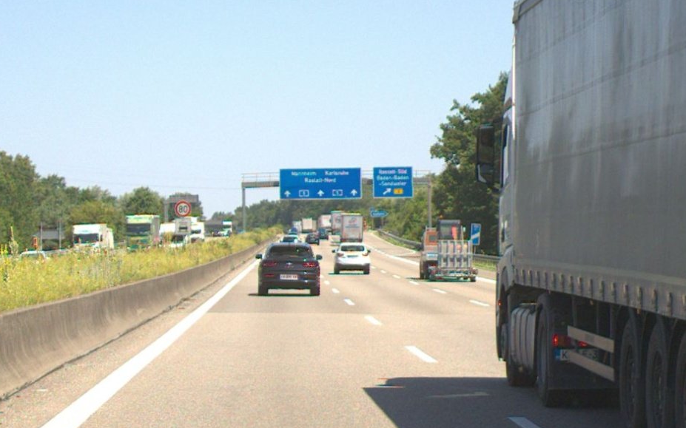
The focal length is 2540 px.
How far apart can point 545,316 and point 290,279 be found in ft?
174

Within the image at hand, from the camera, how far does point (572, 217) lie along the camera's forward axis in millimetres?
23478

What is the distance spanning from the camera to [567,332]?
2424cm

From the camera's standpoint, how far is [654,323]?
61.6 feet

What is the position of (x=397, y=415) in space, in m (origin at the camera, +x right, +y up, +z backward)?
(0.52, -1.94, -24.46)

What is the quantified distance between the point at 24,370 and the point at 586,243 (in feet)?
24.1

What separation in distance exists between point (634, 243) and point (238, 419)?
573cm

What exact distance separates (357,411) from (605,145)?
5162 mm

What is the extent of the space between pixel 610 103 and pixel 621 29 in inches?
42.2

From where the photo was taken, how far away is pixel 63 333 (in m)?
31.5

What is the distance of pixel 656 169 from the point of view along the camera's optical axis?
18329 millimetres

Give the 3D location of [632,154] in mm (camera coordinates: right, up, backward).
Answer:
(2238, 461, -19675)

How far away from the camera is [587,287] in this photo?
72.2 feet

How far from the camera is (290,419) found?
78.4 feet

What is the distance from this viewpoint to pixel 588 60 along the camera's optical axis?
22.7 m

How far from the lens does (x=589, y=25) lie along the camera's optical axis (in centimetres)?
2247

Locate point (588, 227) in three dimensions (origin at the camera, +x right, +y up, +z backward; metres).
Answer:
(2.15, -0.12, -22.24)
